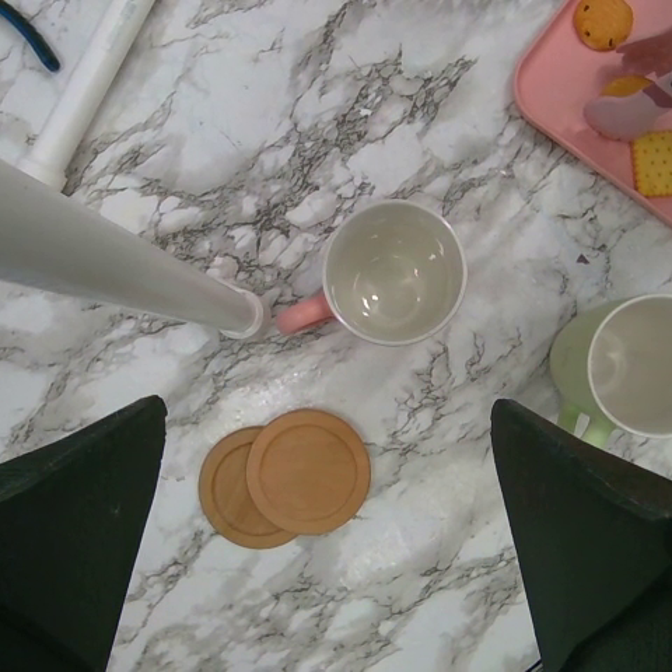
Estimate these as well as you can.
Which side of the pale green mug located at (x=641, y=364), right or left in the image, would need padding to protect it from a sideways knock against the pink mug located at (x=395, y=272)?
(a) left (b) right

(a)

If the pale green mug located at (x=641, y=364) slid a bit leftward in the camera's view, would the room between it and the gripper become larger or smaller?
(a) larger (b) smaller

(b)

